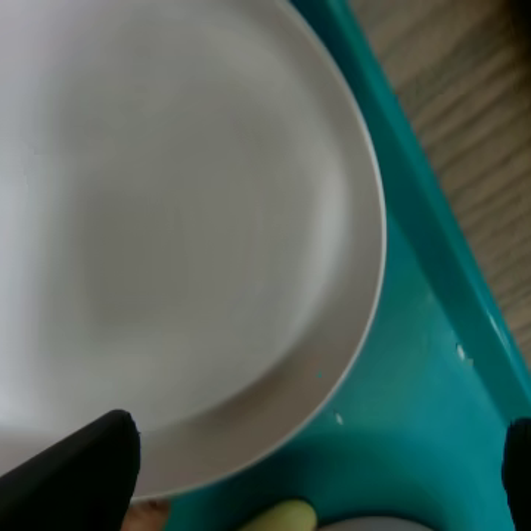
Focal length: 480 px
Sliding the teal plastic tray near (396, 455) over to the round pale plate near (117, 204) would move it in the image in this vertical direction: up.
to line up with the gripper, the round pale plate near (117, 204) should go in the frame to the right.
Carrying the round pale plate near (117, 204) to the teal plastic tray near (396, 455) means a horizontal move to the right in the frame.
